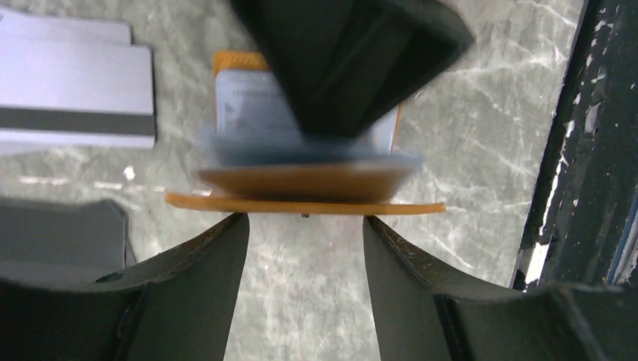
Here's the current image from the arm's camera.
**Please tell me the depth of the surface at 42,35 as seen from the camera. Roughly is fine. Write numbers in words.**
Seventeen centimetres.

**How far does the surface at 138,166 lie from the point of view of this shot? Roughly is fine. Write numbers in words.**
Nineteen centimetres.

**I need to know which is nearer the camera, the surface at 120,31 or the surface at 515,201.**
The surface at 120,31.

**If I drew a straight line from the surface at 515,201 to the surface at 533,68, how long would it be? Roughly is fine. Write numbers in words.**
Eight centimetres.

